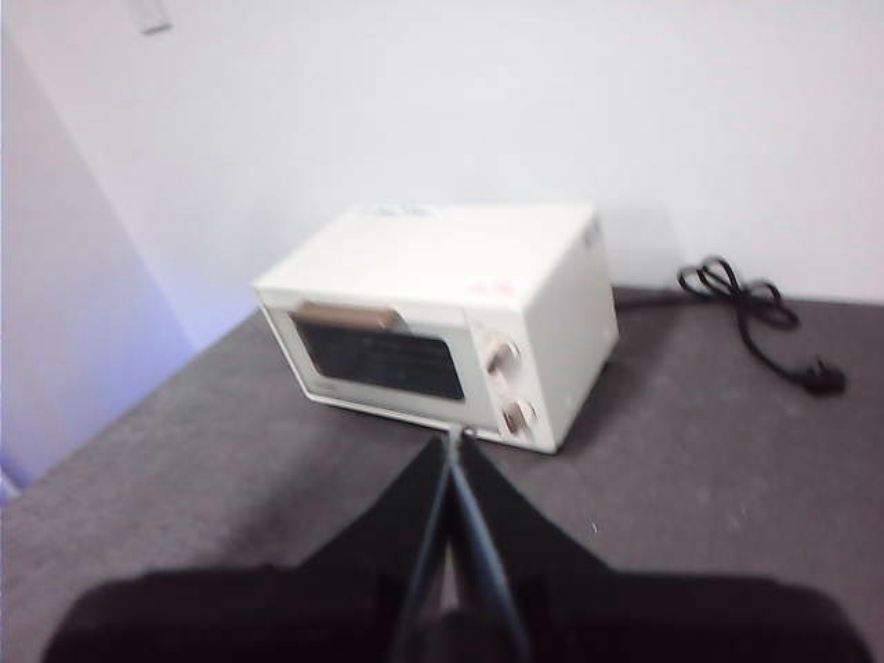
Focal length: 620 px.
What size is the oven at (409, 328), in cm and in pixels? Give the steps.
Real size ≈ 42.0 cm
Edge pixels: (271, 328), (618, 328)
Size in pixels = 618 - 271 = 347 px
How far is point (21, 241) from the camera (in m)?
1.317
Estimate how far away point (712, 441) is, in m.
0.625
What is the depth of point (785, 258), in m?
0.749
